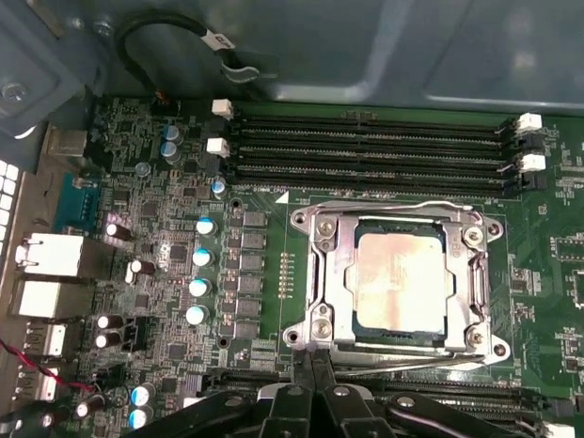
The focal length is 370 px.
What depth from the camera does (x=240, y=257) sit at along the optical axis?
177mm

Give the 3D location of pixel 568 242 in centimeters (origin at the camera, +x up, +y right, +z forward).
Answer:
(-1.1, 13.4, 18.0)

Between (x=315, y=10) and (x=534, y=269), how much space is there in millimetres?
153

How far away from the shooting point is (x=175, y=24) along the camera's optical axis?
14.5 centimetres

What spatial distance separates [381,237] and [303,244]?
37 mm

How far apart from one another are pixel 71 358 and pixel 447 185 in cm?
19.4

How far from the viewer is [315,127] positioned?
0.190 meters

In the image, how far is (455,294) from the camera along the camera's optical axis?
168 mm

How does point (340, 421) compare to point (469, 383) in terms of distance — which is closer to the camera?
point (340, 421)

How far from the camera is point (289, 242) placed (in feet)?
0.593

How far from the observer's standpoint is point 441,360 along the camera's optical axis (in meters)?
0.166

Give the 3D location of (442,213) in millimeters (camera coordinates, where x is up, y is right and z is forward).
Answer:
(2, 72, 180)

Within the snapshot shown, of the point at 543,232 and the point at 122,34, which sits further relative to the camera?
the point at 543,232

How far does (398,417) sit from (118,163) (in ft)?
0.558

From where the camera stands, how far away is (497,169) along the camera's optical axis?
18.4 cm

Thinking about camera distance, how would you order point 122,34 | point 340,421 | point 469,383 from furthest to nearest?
1. point 469,383
2. point 122,34
3. point 340,421

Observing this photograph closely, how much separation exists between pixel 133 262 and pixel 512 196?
18.2cm

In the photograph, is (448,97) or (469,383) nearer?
(469,383)

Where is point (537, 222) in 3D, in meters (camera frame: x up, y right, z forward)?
(-0.002, 0.120, 0.183)

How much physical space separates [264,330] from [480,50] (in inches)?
5.99

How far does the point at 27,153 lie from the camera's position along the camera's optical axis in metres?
0.154

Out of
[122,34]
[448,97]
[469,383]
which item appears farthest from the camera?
[448,97]

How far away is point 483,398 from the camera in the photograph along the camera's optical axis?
0.163 m
